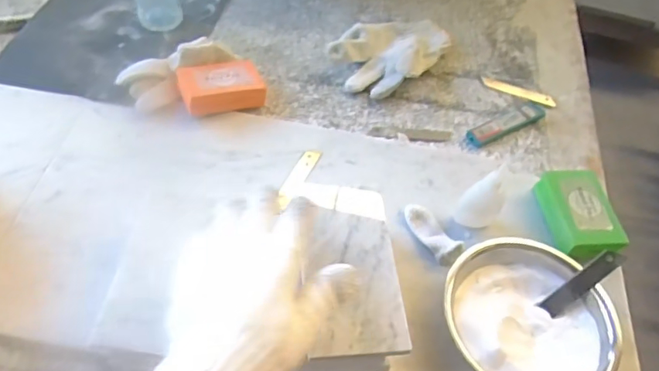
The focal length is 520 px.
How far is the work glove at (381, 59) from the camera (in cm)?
69.1
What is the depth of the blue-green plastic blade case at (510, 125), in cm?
64.1
